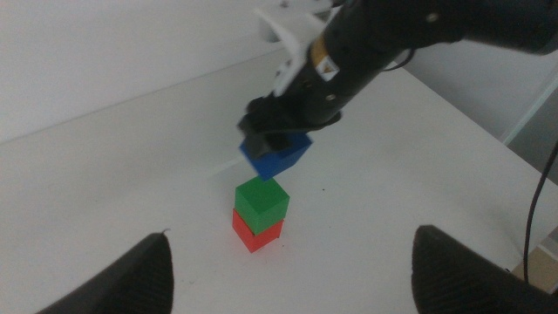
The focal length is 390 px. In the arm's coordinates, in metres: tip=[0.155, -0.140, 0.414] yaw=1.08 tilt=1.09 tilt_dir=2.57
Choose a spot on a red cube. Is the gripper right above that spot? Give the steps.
Red cube: at (255, 241)
Spot straight below the gripper: below the image
Gap right in the image: about 0.005 m
Gap up in the image: about 0.200 m
Image right, in the arm's axes = (cos(yaw), sin(yaw)) = (cos(1.08), sin(1.08)) = (0.471, 0.882)
Image up, in the arm's axes = (-sin(yaw), cos(yaw)) = (-0.882, 0.471)
Move = gap right * image right + gap up * image up = 0.005 * (0.471, 0.882) + 0.200 * (-0.882, 0.471) = (-0.174, 0.099) m
Target = tip + move = (0.155, -0.140) + (-0.174, 0.099) = (-0.019, -0.041) m
Length of the move = sqrt((-0.174)^2 + 0.099^2) = 0.200 m
Lined up (within 0.02 m)? 0.200 >= 0.02, so no
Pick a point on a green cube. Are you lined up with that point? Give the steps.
Green cube: at (260, 199)
Spot straight below the gripper: below the image
Gap right in the image: about 0.008 m
Gap up in the image: about 0.220 m
Image right, in the arm's axes = (cos(yaw), sin(yaw)) = (cos(1.08), sin(1.08)) = (0.471, 0.882)
Image up, in the arm's axes = (-sin(yaw), cos(yaw)) = (-0.882, 0.471)
Move = gap right * image right + gap up * image up = 0.008 * (0.471, 0.882) + 0.220 * (-0.882, 0.471) = (-0.190, 0.111) m
Target = tip + move = (0.155, -0.140) + (-0.190, 0.111) = (-0.035, -0.029) m
Length of the move = sqrt((-0.190)^2 + 0.111^2) = 0.220 m
Lined up (within 0.02 m)? 0.220 >= 0.02, so no
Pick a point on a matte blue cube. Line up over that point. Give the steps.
Matte blue cube: at (274, 162)
Spot straight below the gripper: below the image
Gap right in the image: about 0.014 m
Gap up in the image: about 0.183 m
Image right, in the arm's axes = (cos(yaw), sin(yaw)) = (cos(1.08), sin(1.08)) = (0.471, 0.882)
Image up, in the arm's axes = (-sin(yaw), cos(yaw)) = (-0.882, 0.471)
Move = gap right * image right + gap up * image up = 0.014 * (0.471, 0.882) + 0.183 * (-0.882, 0.471) = (-0.155, 0.099) m
Target = tip + move = (0.155, -0.140) + (-0.155, 0.099) = (0.000, -0.041) m
Length of the move = sqrt((-0.155)^2 + 0.099^2) = 0.184 m
Lined up before the move (within 0.02 m)? 0.184 >= 0.02, so no
